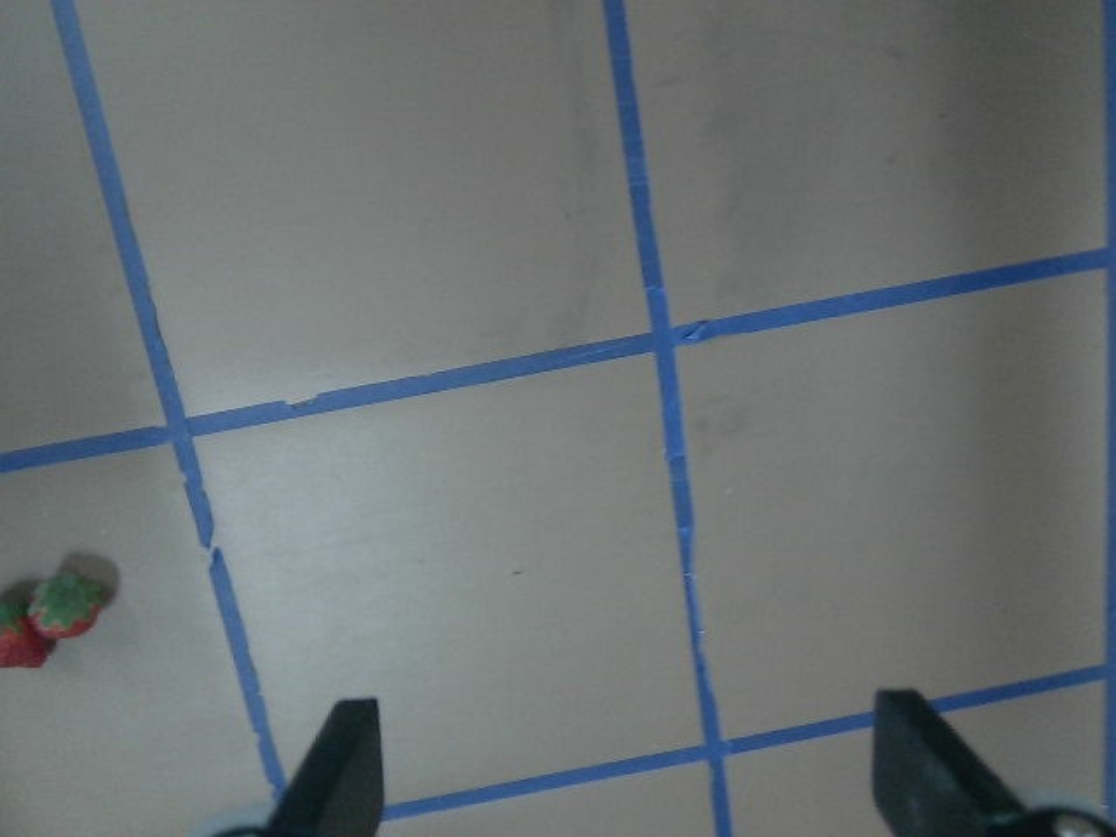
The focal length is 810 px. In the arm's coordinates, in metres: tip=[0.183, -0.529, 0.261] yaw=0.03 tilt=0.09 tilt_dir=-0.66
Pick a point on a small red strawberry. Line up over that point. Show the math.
Small red strawberry: at (67, 602)
Going straight down, the gripper lands at: (554, 454)
Offset right in the image ≈ -0.239 m
Offset up in the image ≈ -0.060 m
Image right, in the arm's axes = (cos(yaw), sin(yaw)) = (cos(0.03), sin(0.03)) = (1.000, 0.030)
Image up, in the arm's axes = (-sin(yaw), cos(yaw)) = (-0.030, 1.000)
Move = offset right * image right + offset up * image up = -0.239 * (1.000, 0.030) + (-0.060) * (-0.030, 1.000) = (-0.237, -0.067) m
Goal = tip + move = (0.183, -0.529) + (-0.237, -0.067) = (-0.054, -0.596) m
Length of the move = sqrt((-0.237)^2 + (-0.067)^2) = 0.246 m
Lined up before the move (within 0.02 m)? 0.246 >= 0.02, so no
